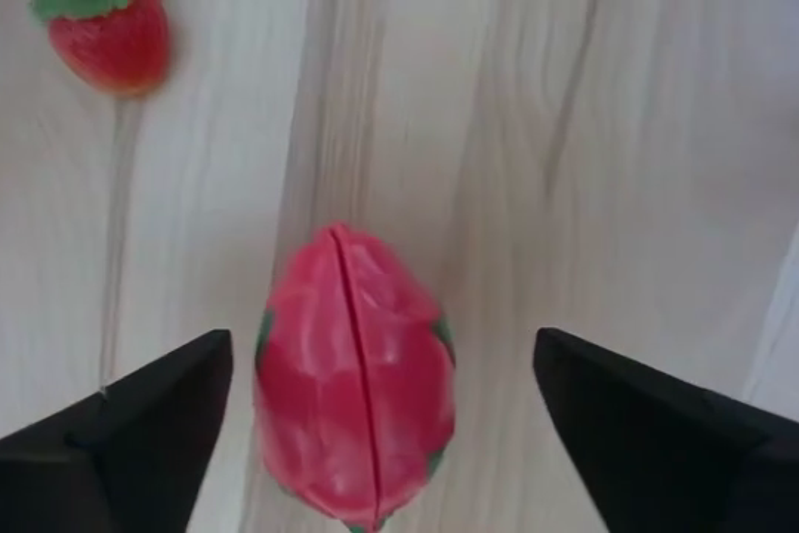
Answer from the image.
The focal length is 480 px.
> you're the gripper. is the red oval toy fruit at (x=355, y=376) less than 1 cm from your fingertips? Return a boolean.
False
